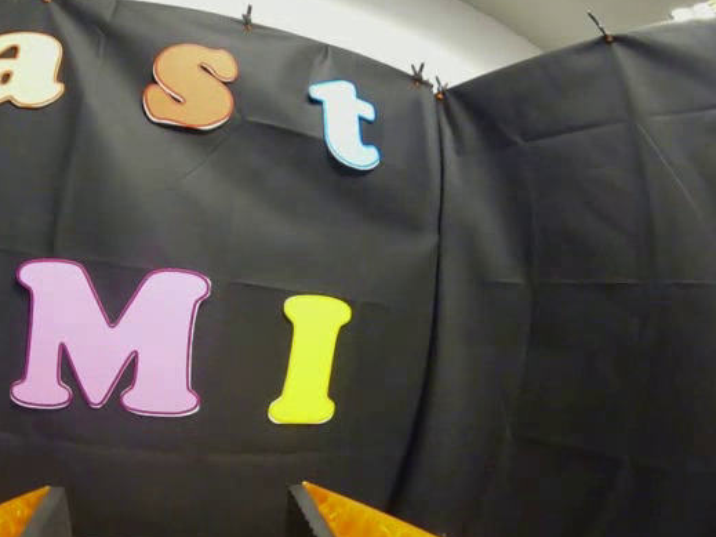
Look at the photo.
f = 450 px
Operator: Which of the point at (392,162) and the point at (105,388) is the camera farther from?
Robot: The point at (392,162)
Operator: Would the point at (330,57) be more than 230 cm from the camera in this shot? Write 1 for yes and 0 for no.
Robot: 0
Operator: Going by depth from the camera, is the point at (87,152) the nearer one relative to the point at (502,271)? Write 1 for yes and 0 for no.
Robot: 1
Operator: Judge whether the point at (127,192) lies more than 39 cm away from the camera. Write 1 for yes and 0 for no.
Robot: 1
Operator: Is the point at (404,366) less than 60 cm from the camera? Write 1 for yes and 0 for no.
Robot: 0
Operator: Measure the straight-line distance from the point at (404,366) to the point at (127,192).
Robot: 73.4 cm
